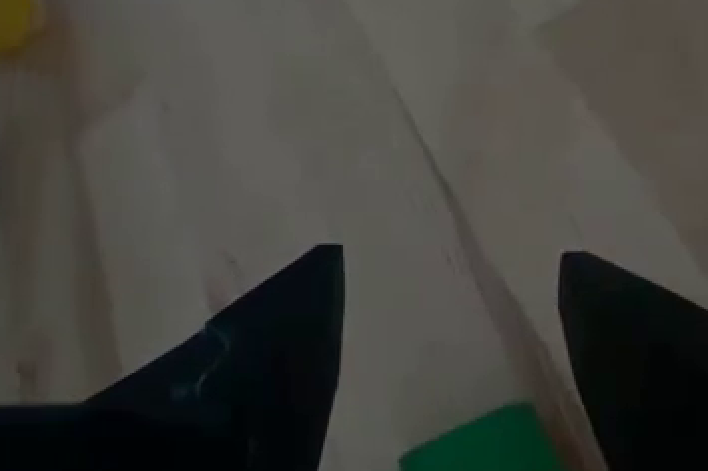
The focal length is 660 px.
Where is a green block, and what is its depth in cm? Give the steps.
Location: (490, 459)
Edge pixels: (400, 459), (560, 459)
Apparent size = 560 − 400 = 160 px
Actual size ≈ 4.0 cm
Distance from the camera = focal length × actual size ÷ apparent size = 660 × 4.0 ÷ 160 = 16.5 cm
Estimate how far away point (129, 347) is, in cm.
23.3
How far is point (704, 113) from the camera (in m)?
0.174
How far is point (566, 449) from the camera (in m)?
0.162
